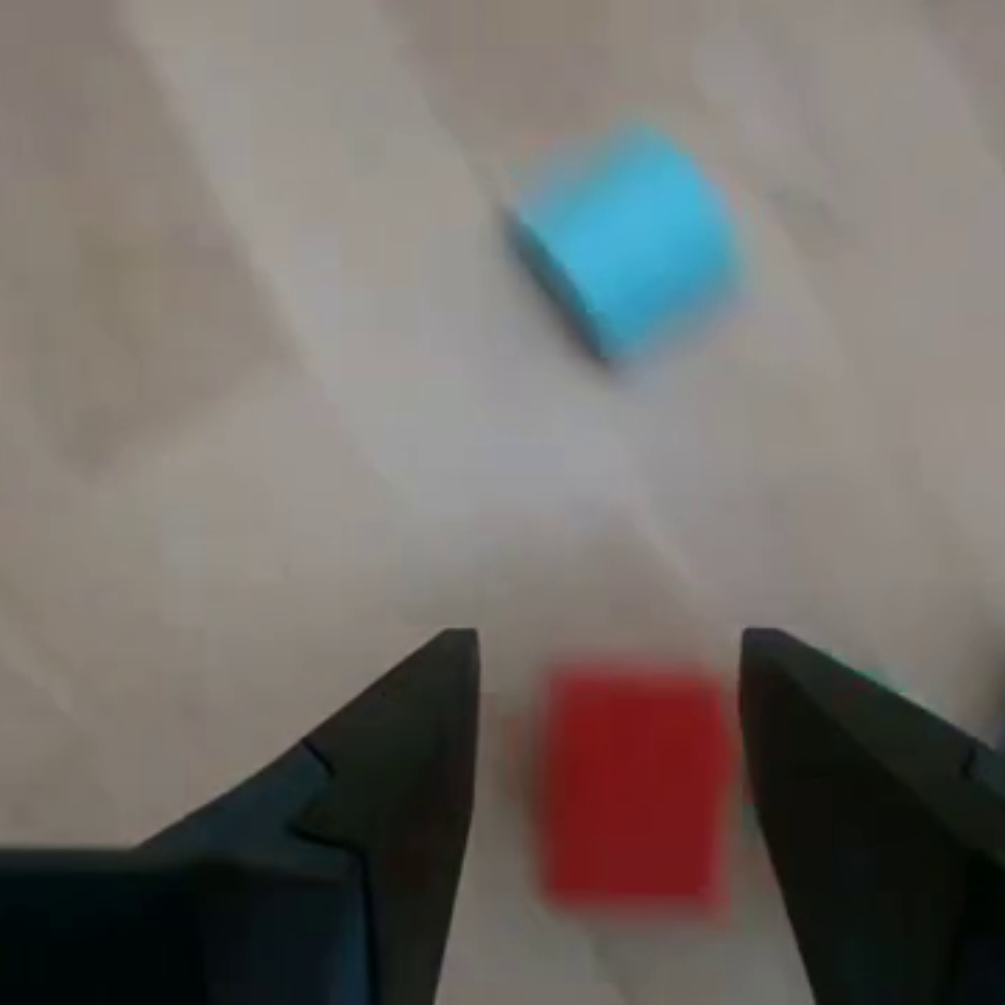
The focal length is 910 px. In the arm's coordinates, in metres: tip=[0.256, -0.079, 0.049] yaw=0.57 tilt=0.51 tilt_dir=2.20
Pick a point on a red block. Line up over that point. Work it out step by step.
Red block: at (640, 757)
Spot straight below the gripper: (591, 655)
Offset right in the picture: about 0.007 m
Offset up in the picture: about -0.017 m
Picture right, in the arm's axes = (cos(yaw), sin(yaw)) = (cos(0.57), sin(0.57)) = (0.842, 0.540)
Picture up, in the arm's axes = (-sin(yaw), cos(yaw)) = (-0.540, 0.842)
Move = offset right * picture right + offset up * picture up = 0.007 * (0.842, 0.540) + (-0.017) * (-0.540, 0.842) = (0.015, -0.011) m
New position = tip + move = (0.256, -0.079) + (0.015, -0.011) = (0.271, -0.090) m
Length of the move = sqrt(0.015^2 + (-0.011)^2) = 0.019 m
Lined up before moving (within 0.02 m)? 0.019 < 0.02, so yes
